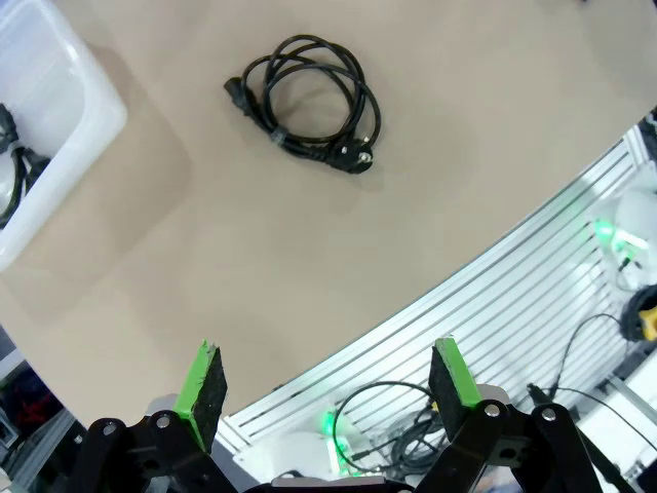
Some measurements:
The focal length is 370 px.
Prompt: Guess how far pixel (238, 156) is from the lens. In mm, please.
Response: It's roughly 382 mm from the lens.

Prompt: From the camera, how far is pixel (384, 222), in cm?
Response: Its depth is about 41.0 cm.

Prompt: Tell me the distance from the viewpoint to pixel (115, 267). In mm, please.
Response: It's about 399 mm away.

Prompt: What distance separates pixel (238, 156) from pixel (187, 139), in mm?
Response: Around 62 mm.

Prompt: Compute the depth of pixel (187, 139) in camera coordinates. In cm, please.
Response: It's roughly 37.3 cm from the lens.

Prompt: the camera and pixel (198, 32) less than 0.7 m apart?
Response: yes

